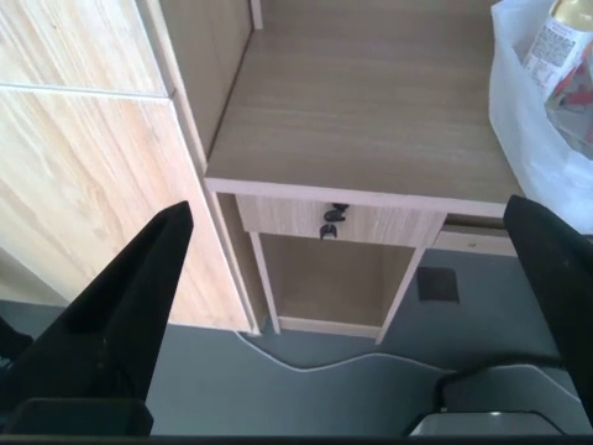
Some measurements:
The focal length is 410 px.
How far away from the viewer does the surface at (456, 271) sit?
122.4 cm.
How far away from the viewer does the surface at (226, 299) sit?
87.5 cm.
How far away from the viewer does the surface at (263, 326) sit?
114.1 cm.
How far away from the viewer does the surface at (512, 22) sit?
53.7 cm.
